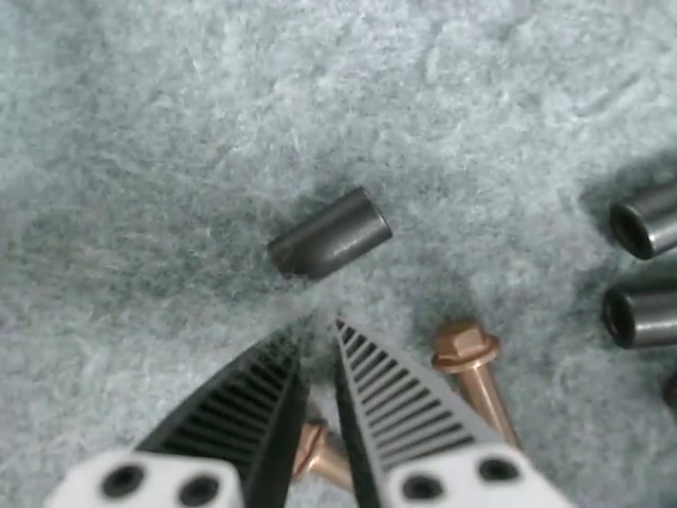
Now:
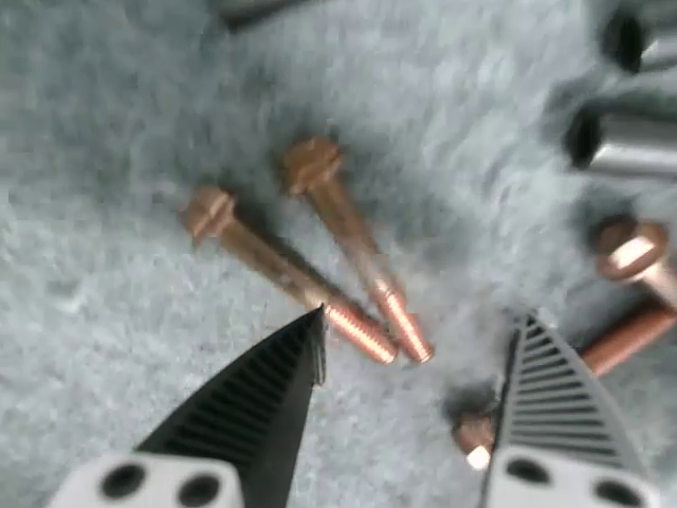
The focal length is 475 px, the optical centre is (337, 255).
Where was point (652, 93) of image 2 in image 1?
[669, 264]
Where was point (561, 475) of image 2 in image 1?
on the gripper
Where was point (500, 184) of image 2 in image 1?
[557, 367]
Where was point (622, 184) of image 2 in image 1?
[671, 346]
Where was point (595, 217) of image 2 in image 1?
[656, 380]
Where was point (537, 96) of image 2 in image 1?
[566, 287]
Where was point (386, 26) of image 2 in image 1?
[420, 259]
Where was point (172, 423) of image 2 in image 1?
on the gripper
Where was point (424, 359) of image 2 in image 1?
out of view
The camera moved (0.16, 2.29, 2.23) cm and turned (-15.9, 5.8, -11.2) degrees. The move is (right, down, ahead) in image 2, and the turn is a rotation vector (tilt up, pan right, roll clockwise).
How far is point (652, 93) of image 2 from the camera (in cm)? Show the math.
Same point in image 1: (669, 264)
Lens distortion: small
Corrected for the turn = (669, 264) rotated by (15.9, -5.8, 11.2) degrees = (611, 192)
Disparity in y = 192 - 93 = 99 px
Pixels from centre = 192 - 255 = -63 px
Depth = (focal length * move down - pixels from centre * move ahead) / disparity = (475 * 2.29 - (-63) * 2.23) / 99 = (1087.75 - (-140.49)) / 99 = 1228.24 / 99 = 12.4 cm
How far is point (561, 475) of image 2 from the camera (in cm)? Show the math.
Same point in image 1: it moves with the camera, so can't triangulate
Estimated depth ≈ 7.3 cm
